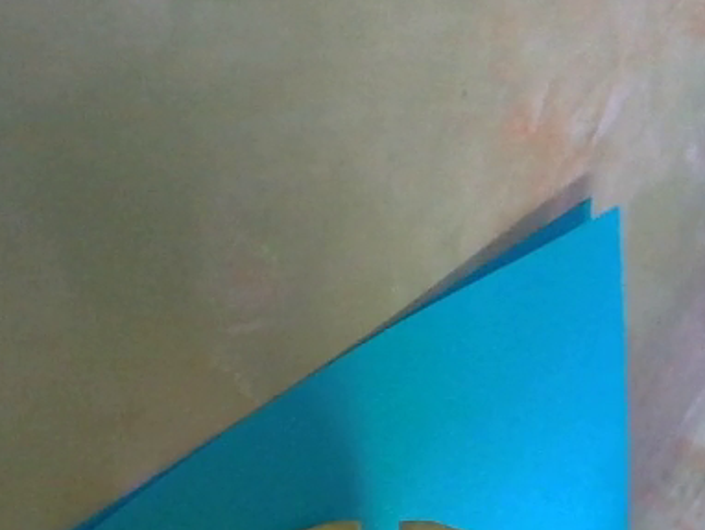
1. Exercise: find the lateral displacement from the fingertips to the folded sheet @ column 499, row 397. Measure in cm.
1.9 centimetres right
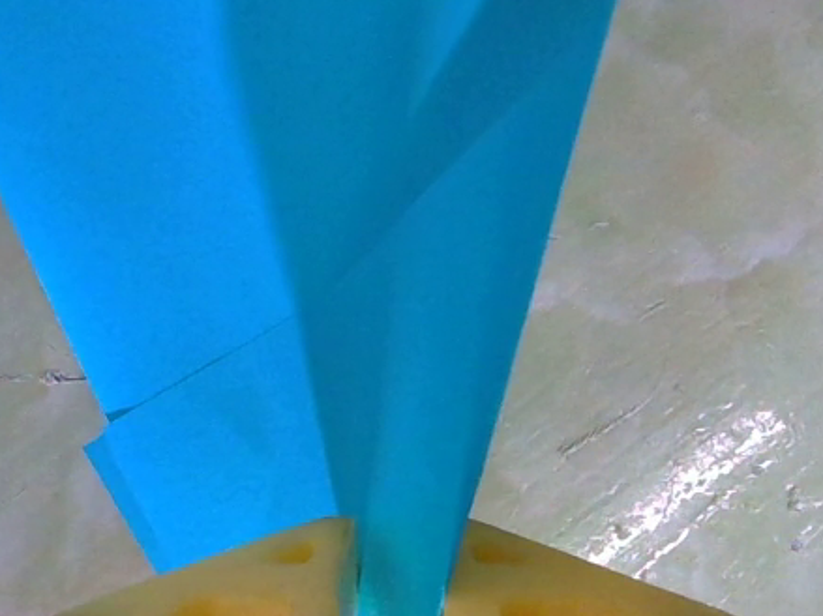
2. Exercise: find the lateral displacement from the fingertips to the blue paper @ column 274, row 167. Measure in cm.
1.9 centimetres left
